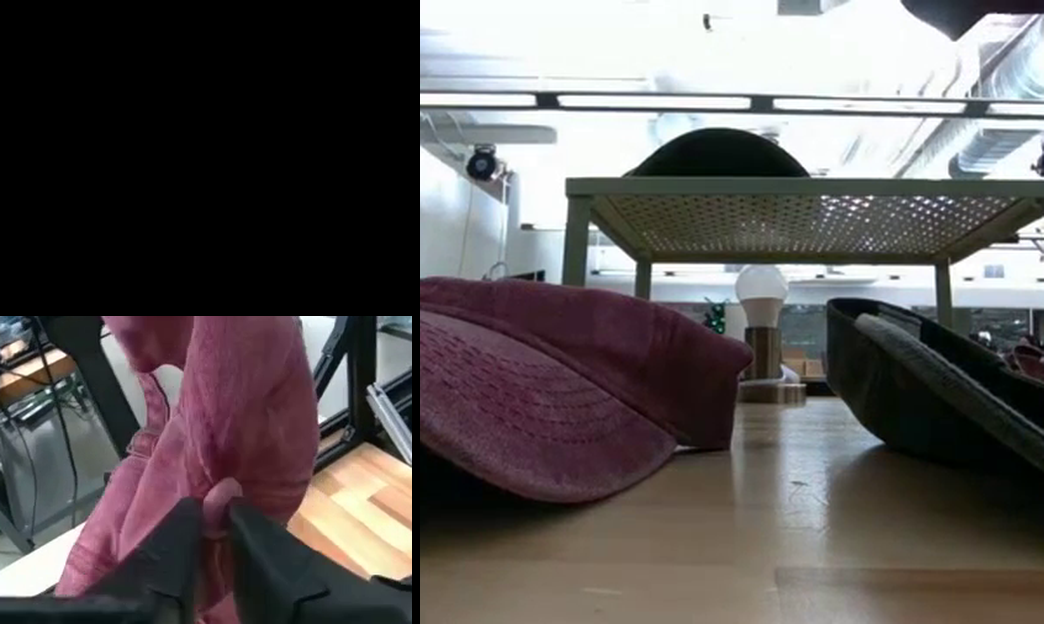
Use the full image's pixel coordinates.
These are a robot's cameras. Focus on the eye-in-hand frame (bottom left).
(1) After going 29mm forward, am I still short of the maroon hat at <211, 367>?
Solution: No
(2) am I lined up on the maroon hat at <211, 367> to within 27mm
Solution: No
